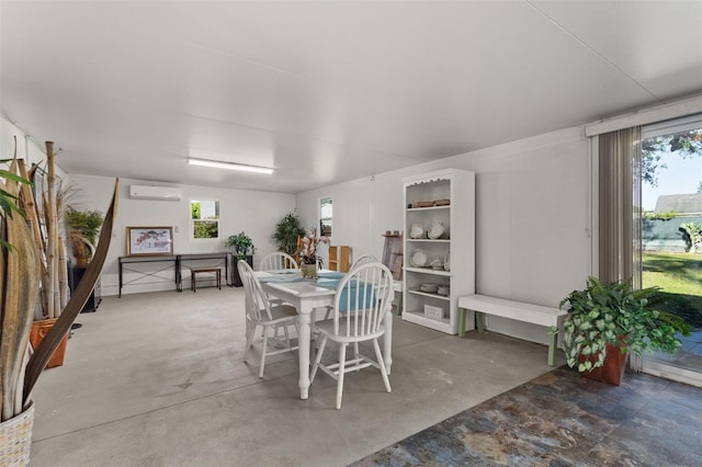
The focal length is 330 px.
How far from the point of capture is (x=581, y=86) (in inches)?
98.0

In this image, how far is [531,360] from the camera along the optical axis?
3229mm

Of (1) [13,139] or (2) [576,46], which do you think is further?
(1) [13,139]

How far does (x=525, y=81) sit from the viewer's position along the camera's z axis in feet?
7.93

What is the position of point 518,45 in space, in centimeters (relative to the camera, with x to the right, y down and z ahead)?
(100, -112, 194)

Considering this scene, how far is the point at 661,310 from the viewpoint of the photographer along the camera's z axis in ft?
9.36

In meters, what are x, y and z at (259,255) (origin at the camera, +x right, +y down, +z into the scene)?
(-2.35, 0.58, 8.38)

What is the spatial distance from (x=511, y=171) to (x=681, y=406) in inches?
103

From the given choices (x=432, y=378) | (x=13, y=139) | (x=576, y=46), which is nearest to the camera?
(x=576, y=46)

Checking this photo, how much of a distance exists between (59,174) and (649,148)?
8078 millimetres

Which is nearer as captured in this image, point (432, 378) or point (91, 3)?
point (91, 3)

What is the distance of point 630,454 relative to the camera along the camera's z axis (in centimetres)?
186

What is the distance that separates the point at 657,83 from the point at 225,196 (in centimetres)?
762

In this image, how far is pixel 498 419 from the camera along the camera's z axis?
2.20 metres

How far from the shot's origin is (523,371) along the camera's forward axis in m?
2.97

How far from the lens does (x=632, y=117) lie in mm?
2891

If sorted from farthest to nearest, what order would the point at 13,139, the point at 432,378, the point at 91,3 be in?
the point at 13,139 → the point at 432,378 → the point at 91,3

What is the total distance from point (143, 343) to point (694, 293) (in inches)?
213

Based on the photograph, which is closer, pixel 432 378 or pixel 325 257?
pixel 432 378

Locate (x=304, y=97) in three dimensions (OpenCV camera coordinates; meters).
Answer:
(-0.39, -1.13, 2.69)

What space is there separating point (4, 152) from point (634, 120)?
5.79m

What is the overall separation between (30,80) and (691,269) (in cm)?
546

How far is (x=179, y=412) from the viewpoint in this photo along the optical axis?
2277mm
